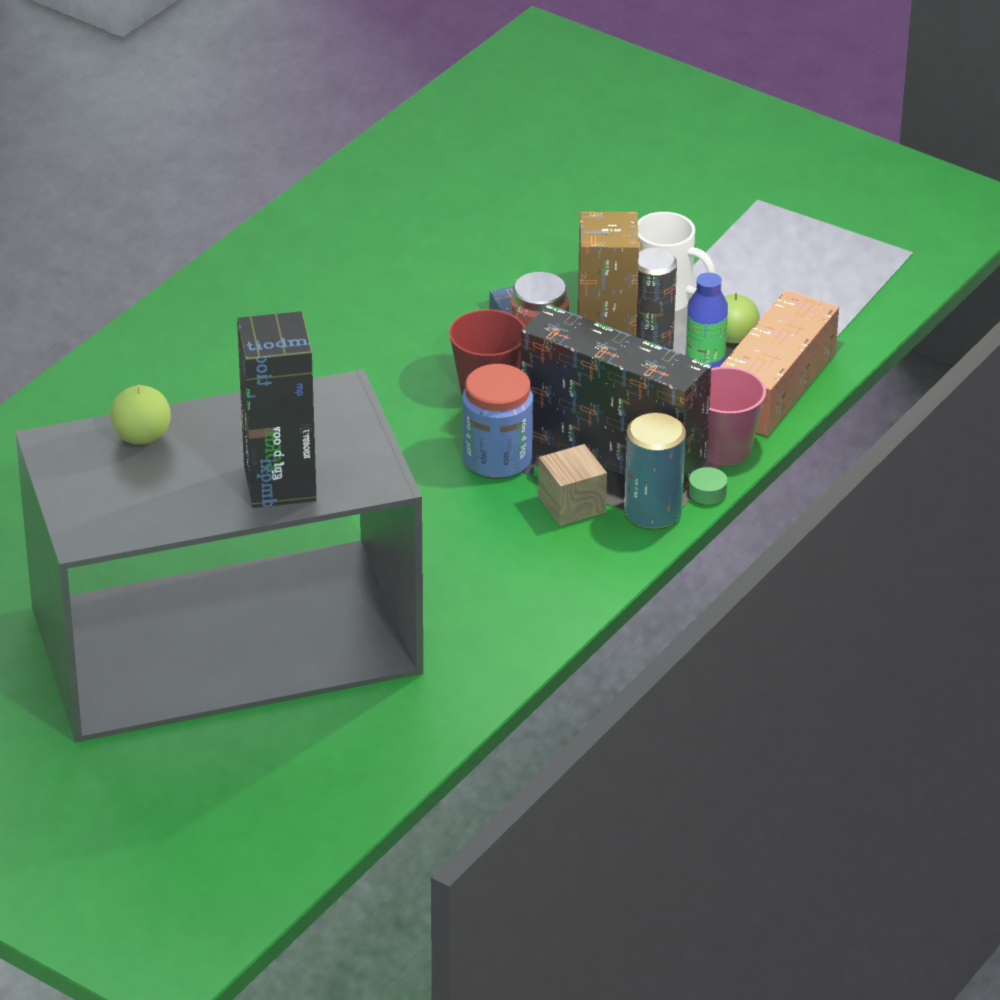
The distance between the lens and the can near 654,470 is 4.26m.
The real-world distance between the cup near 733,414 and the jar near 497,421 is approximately 0.27m.
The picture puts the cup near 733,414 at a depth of 4.34m.
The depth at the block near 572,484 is 4.29m.
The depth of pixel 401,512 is 4.04m.
